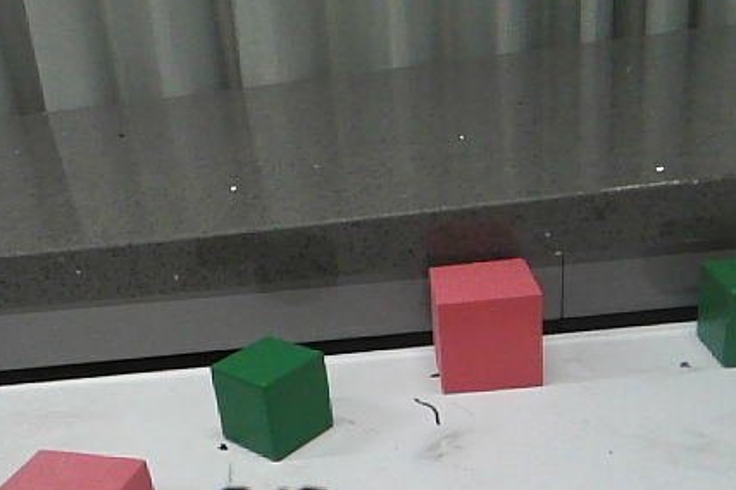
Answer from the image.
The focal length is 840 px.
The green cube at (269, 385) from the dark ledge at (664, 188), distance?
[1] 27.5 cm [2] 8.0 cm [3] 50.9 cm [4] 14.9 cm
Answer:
[1]
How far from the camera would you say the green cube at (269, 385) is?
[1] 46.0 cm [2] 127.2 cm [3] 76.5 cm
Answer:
[1]
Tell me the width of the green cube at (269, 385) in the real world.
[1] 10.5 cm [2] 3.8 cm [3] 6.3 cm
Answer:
[3]
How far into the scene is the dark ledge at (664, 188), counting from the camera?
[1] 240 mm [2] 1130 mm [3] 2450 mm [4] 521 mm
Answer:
[4]
